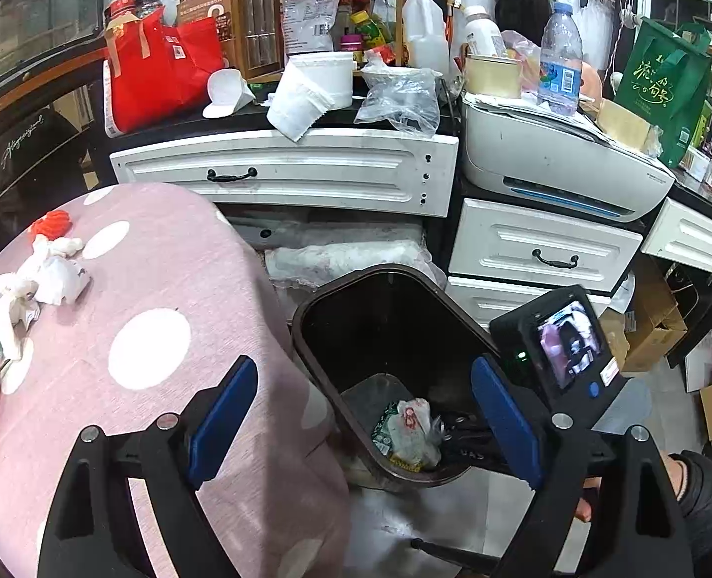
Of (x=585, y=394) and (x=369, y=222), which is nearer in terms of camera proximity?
(x=585, y=394)

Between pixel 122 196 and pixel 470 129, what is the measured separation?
52.1 centimetres

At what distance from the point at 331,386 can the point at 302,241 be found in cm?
40.7

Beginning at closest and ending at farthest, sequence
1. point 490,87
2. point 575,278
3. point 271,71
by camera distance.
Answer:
point 490,87
point 575,278
point 271,71

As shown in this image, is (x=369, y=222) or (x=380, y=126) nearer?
(x=380, y=126)

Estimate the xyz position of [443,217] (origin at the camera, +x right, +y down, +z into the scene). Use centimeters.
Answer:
(15.1, -12.3, 50.4)

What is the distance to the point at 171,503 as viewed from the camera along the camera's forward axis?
45mm

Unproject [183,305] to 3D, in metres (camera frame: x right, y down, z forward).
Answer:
(-0.125, 0.013, 0.197)

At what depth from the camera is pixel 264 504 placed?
0.370ft

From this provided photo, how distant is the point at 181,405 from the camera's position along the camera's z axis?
0.145 metres

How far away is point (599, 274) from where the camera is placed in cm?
51.7

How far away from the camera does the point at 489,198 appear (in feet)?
1.560

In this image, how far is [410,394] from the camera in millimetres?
624

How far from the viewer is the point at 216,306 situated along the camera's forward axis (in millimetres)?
197

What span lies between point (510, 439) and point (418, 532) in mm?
778

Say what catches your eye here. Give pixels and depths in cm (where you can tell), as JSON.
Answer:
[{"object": "red bag", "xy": [160, 71], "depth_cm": 40.0}, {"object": "printer", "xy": [564, 165], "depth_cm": 35.5}, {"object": "green bag", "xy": [664, 86]}, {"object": "dark brown trash bin", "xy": [310, 304], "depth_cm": 41.6}]

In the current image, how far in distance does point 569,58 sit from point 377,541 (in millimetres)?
1052

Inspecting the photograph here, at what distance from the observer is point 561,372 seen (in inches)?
5.46
